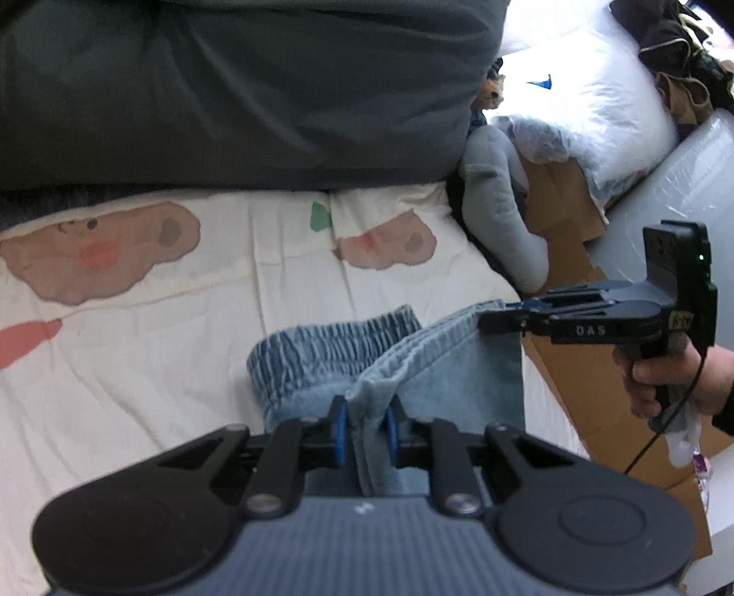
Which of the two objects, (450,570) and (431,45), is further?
(431,45)

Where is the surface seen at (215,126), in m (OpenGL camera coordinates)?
(-0.155, 0.199, -0.286)

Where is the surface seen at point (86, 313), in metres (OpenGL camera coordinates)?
(-0.221, 0.004, -0.201)

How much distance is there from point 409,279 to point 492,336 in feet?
0.686

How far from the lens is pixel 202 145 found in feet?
0.966

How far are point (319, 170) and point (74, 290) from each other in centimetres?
32.0

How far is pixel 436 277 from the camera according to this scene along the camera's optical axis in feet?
1.465

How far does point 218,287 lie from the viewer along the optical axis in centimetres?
28.8

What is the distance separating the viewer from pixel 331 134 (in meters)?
0.364

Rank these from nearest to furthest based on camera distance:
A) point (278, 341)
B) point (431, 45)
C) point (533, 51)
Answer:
1. point (278, 341)
2. point (431, 45)
3. point (533, 51)

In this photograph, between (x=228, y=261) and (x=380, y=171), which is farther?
(x=380, y=171)

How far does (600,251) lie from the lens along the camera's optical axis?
1.905ft

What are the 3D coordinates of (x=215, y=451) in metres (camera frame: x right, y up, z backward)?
(-0.038, -0.034, -0.075)

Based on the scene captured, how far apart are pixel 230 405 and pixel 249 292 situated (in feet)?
0.370

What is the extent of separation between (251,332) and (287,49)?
0.294m

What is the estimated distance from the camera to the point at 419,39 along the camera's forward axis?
0.304 metres

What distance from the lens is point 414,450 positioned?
3.56 inches

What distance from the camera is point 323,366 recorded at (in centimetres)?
21.6

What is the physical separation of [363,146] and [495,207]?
0.228 metres

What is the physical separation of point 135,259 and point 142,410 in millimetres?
142

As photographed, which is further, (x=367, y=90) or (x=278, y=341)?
(x=367, y=90)

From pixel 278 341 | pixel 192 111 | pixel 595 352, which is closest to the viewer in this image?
pixel 278 341

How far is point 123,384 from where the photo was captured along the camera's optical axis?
19.4 cm
